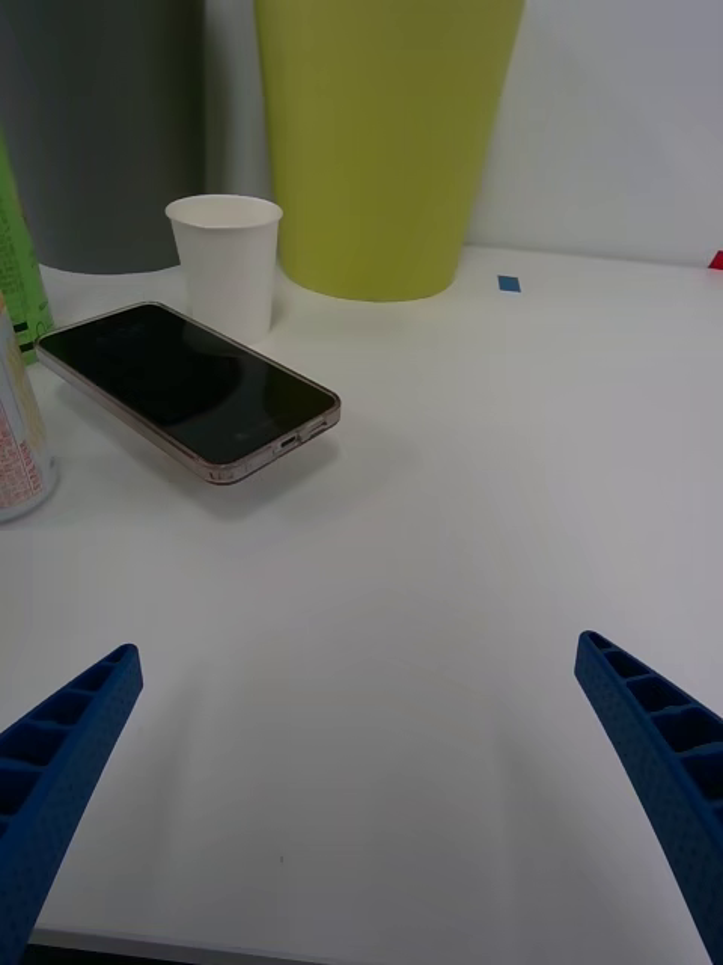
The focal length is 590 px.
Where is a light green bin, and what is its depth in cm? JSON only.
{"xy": [384, 143], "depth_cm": 40.4}
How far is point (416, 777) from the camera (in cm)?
18.7
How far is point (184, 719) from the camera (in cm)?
19.6
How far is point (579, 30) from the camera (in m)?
0.497
